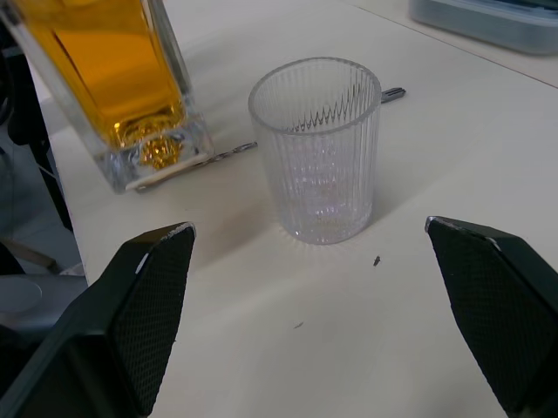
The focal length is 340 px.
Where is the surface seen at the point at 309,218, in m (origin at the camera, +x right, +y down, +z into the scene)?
(0.019, 0.007, 0.205)

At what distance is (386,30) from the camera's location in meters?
0.386

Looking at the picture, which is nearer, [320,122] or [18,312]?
[320,122]

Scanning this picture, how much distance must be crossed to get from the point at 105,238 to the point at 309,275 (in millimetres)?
155

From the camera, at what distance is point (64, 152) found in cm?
33.0

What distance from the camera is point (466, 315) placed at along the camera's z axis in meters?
0.083

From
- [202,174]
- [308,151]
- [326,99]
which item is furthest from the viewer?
[202,174]

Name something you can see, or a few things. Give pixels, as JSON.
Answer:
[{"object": "ribbed clear glass", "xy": [323, 148]}]

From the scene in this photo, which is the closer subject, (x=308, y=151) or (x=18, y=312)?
(x=308, y=151)

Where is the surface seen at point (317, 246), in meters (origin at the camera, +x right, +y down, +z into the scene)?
(0.026, 0.027, 0.227)

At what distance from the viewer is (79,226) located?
0.871 feet

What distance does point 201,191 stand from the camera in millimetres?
271

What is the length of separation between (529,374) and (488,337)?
1.1 cm

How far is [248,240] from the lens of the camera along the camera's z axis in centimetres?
23.7

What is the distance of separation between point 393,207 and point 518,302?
174mm

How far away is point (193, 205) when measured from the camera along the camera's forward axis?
10.36 inches

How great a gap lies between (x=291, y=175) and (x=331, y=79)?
65 mm

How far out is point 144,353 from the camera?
6.6 cm
